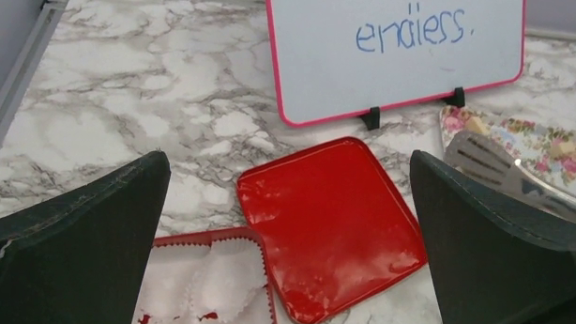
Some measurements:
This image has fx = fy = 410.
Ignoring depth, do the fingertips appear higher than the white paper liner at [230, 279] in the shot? yes
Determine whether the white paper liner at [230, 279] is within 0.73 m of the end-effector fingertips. yes
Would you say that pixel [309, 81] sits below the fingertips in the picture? no
